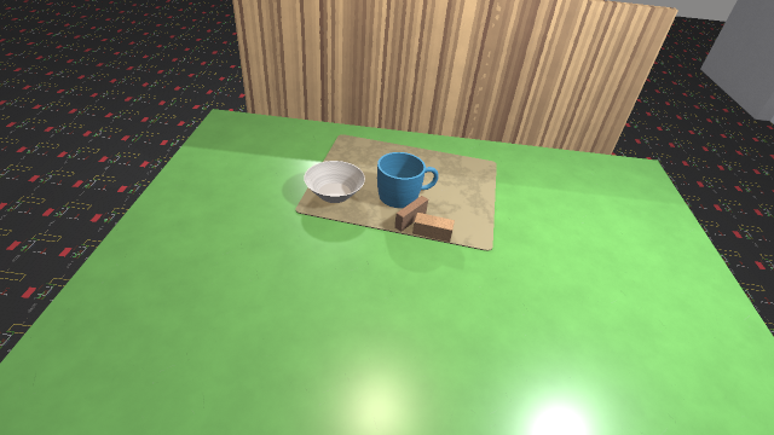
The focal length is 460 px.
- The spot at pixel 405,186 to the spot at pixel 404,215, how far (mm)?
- Roughly 62 millimetres
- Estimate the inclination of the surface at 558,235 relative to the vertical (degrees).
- Roughly 90°
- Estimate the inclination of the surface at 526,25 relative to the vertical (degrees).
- Roughly 0°
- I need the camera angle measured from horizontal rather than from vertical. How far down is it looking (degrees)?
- Roughly 40°
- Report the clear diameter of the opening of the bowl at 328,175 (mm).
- Roughly 114 millimetres
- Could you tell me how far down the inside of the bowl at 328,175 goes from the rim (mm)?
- Roughly 36 millimetres
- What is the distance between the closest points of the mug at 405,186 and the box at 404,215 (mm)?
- Roughly 13 millimetres
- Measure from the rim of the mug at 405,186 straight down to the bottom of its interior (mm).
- Roughly 67 millimetres
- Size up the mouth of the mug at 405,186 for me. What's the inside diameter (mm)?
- Roughly 84 millimetres
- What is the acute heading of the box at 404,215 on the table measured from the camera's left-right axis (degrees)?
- Roughly 49°
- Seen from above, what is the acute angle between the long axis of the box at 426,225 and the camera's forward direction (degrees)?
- Roughly 80°
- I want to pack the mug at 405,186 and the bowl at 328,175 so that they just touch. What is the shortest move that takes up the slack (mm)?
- Roughly 23 millimetres
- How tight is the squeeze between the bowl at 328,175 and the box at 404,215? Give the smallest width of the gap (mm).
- Roughly 91 millimetres
